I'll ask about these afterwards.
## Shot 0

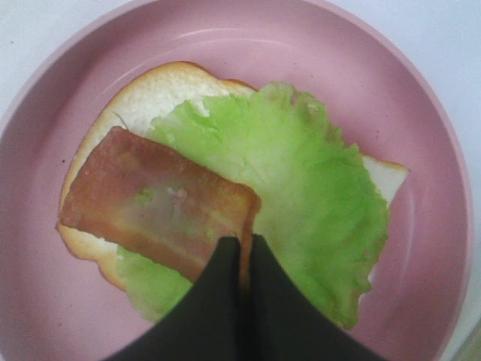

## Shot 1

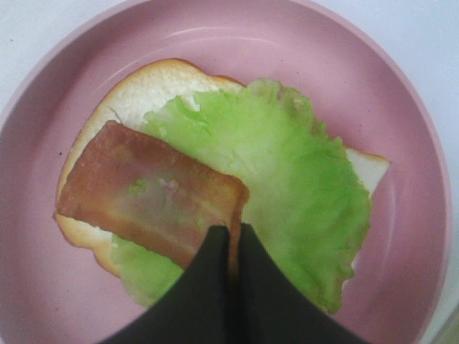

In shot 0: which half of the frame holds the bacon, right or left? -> Left
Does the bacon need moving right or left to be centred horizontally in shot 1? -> Right
